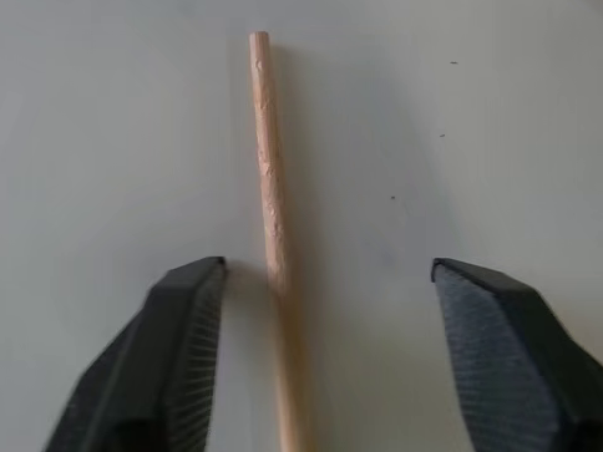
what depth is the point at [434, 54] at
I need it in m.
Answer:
0.122 m, roughly.
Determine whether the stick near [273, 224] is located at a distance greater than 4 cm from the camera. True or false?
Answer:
True.
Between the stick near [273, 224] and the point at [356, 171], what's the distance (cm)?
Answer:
Around 2.3 cm.
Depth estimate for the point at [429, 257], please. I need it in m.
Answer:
About 0.114 m from the camera.
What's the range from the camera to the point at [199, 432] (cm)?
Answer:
About 7.9 cm from the camera.
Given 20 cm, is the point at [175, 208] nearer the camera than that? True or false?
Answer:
True.
